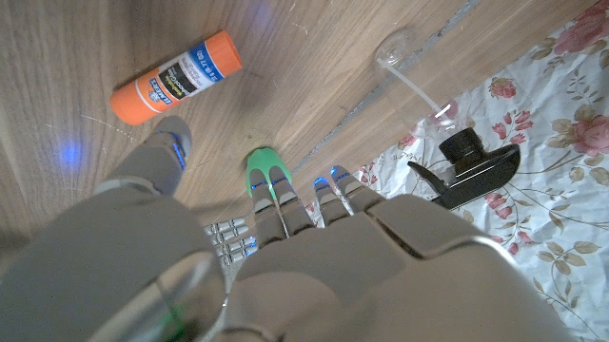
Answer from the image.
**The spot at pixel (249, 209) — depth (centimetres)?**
56.3 cm

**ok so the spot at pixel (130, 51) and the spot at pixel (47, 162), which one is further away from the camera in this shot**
The spot at pixel (47, 162)

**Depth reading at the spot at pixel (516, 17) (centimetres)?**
28.9 cm

